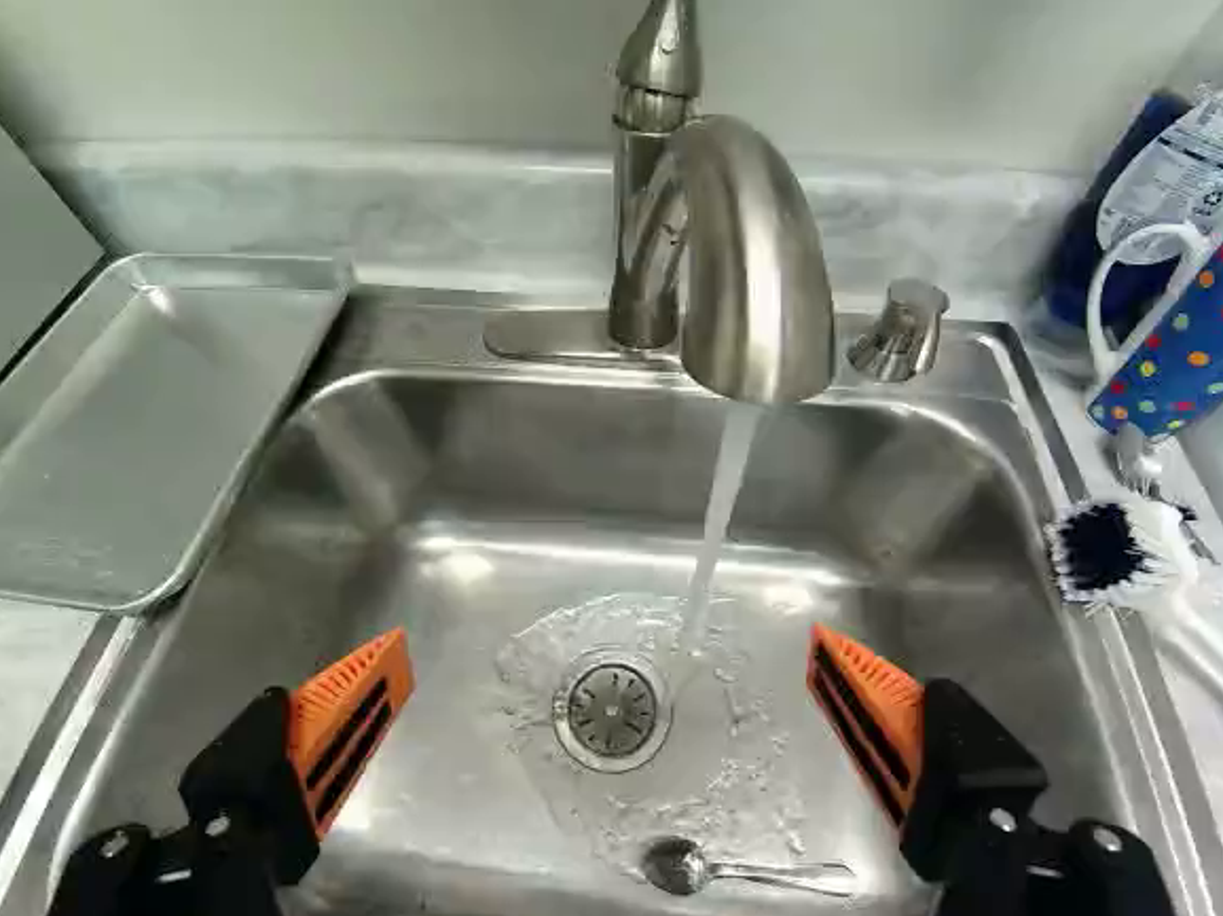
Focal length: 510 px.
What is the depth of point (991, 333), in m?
0.419
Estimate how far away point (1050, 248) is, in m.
0.391
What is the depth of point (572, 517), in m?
0.527
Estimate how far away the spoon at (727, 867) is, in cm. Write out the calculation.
Real size ≈ 16.8 cm
Edges: (644, 867), (849, 867)
Apparent size = 849 - 644 = 205 px
Depth = focal length × real size / apparent size = 510 × 16.8 / 205 = 41.8 cm
